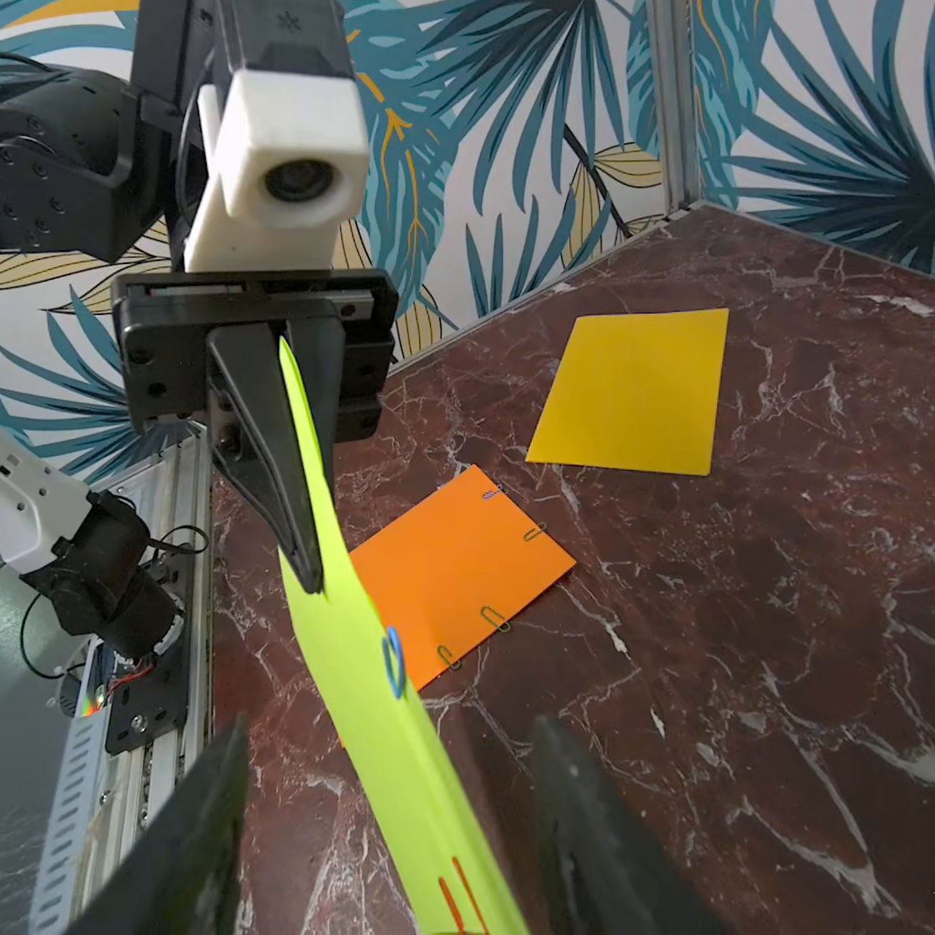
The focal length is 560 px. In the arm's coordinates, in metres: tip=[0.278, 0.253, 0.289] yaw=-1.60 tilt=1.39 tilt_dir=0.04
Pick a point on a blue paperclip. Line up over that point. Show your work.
Blue paperclip: pixel (392, 654)
Where the gripper would land: below the image
Offset right in the image ≈ -0.007 m
Offset up in the image ≈ 0.030 m
Image right, in the arm's axes = (cos(yaw), sin(yaw)) = (cos(-1.60), sin(-1.60)) = (-0.029, -1.000)
Image up, in the arm's axes = (-sin(yaw), cos(yaw)) = (1.000, -0.029)
Move = offset right × image right + offset up × image up = -0.007 × (-0.029, -1.000) + 0.030 × (1.000, -0.029) = (0.030, 0.006) m
New position = tip + move = (0.278, 0.253) + (0.030, 0.006) = (0.308, 0.259) m
Length of the move = √(0.030² + 0.006²) = 0.031 m
Lined up to begin with (within 0.02 m)? 0.031 ≥ 0.02, so no
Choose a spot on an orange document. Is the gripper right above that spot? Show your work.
Orange document: pixel (454, 567)
Where the gripper would land: below the image
Offset right in the image ≈ -0.040 m
Offset up in the image ≈ 0.259 m
Image right, in the arm's axes = (cos(yaw), sin(yaw)) = (cos(-1.60), sin(-1.60)) = (-0.029, -1.000)
Image up, in the arm's axes = (-sin(yaw), cos(yaw)) = (1.000, -0.029)
Move = offset right × image right + offset up × image up = -0.040 × (-0.029, -1.000) + 0.259 × (1.000, -0.029) = (0.260, 0.032) m
New position = tip + move = (0.278, 0.253) + (0.260, 0.032) = (0.538, 0.285) m
Length of the move = √(0.260² + 0.032²) = 0.262 m
Lined up (within 0.02 m)? 0.262 ≥ 0.02, so no
